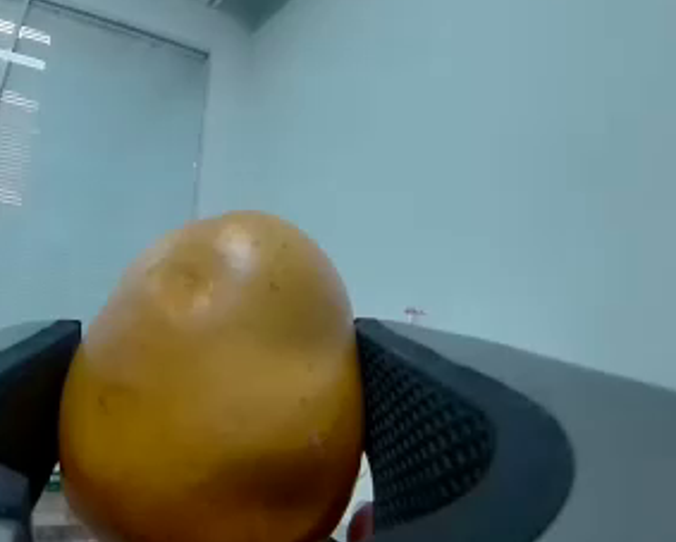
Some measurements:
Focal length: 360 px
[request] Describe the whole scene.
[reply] A rounded, orange-yellow item that looks like a potato sits between two dark gripper fingers. Behind it is a plain pale blue wall, with a large glass panel or window at the left. A few small, partly hidden things show near the bottom.
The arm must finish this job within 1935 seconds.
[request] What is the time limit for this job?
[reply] The time limit is 1935 seconds.
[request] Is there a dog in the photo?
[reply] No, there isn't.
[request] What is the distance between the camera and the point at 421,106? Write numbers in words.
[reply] One hundred twenty-two centimetres
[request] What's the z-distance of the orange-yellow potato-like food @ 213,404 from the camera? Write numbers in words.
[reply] Six centimetres
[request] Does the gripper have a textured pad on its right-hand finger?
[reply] Yes, the right-hand finger has a textured pad on its inner side.
